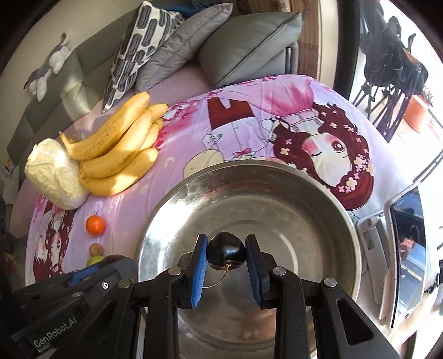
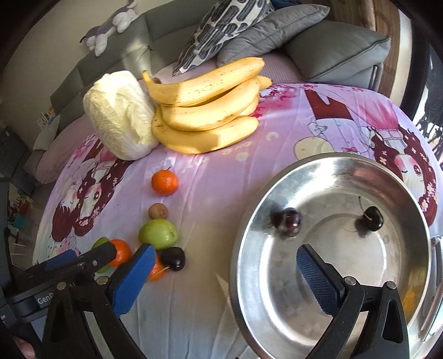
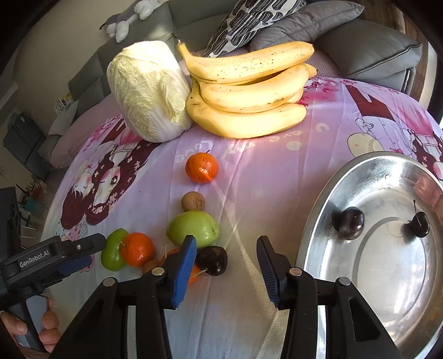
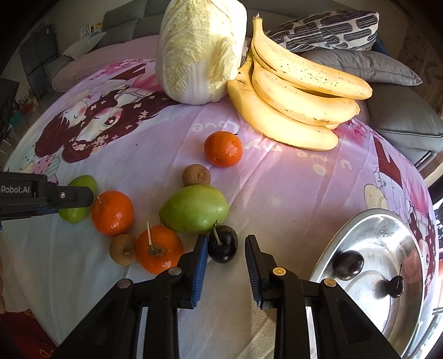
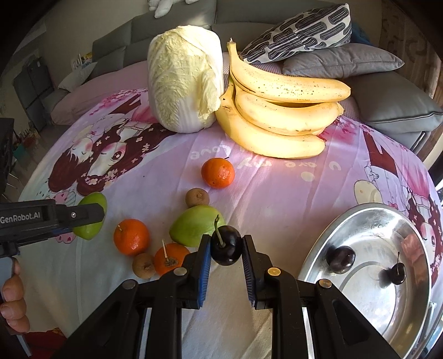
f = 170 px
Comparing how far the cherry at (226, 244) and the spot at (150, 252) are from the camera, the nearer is the cherry at (226, 244).
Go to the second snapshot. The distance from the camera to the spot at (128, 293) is 6.7 cm.
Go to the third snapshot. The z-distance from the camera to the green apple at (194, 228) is 14.7 cm.
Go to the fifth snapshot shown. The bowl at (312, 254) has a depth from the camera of 12.3 cm.
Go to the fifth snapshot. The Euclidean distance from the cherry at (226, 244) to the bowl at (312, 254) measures 7.6 cm.
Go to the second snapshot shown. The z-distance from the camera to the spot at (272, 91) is 30.7 cm.
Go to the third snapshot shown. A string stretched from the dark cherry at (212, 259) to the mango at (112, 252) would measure 12.6 cm.
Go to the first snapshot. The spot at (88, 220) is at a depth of 21.2 cm.
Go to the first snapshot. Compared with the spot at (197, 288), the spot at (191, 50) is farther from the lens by 29.8 cm.
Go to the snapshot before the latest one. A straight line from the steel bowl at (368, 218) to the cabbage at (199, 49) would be 23.8 cm long.
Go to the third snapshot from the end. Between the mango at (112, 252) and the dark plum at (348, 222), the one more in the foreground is the dark plum.
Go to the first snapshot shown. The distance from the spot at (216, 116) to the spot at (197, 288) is 29.2 cm.
